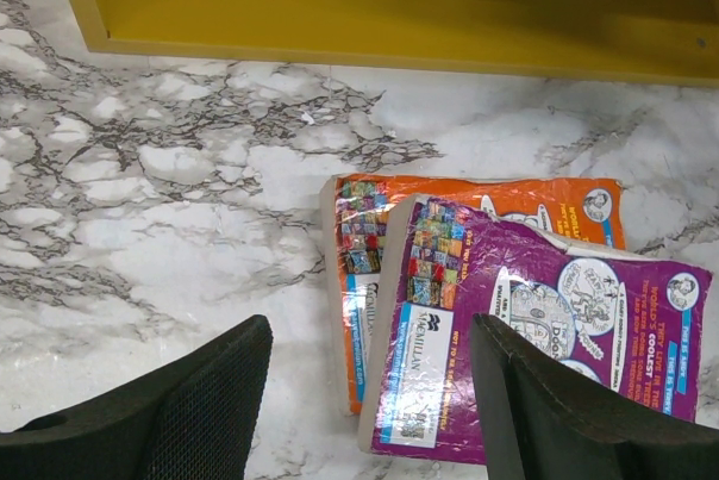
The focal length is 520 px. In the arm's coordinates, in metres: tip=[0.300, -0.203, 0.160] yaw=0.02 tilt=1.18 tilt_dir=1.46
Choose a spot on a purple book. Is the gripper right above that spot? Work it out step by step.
Purple book: at (605, 305)
Spot straight below the gripper: (295, 367)
Gap right in the picture ≈ 0.164 m
Gap up in the picture ≈ 0.034 m
Picture right, in the arm's axes = (cos(yaw), sin(yaw)) = (cos(0.02), sin(0.02)) = (1.000, 0.020)
Picture up, in the arm's axes = (-sin(yaw), cos(yaw)) = (-0.020, 1.000)
Move = gap right × picture right + gap up × picture up = 0.164 × (1.000, 0.020) + 0.034 × (-0.020, 1.000) = (0.163, 0.037) m
Goal = tip + move = (0.300, -0.203) + (0.163, 0.037) = (0.463, -0.166) m
Distance to move = √(0.163² + 0.037²) = 0.167 m
Lined up (within 0.02 m)? 0.167 ≥ 0.02, so no
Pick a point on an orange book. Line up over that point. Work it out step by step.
Orange book: at (569, 206)
Spot straight below the gripper: (295, 367)
Gap right in the picture ≈ 0.167 m
Gap up in the picture ≈ 0.105 m
Picture right, in the arm's axes = (cos(yaw), sin(yaw)) = (cos(0.02), sin(0.02)) = (1.000, 0.020)
Picture up, in the arm's axes = (-sin(yaw), cos(yaw)) = (-0.020, 1.000)
Move = gap right × picture right + gap up × picture up = 0.167 × (1.000, 0.020) + 0.105 × (-0.020, 1.000) = (0.165, 0.108) m
Goal = tip + move = (0.300, -0.203) + (0.165, 0.108) = (0.465, -0.095) m
Distance to move = √(0.165² + 0.108²) = 0.197 m
Lined up to begin with (within 0.02 m)? 0.197 ≥ 0.02, so no
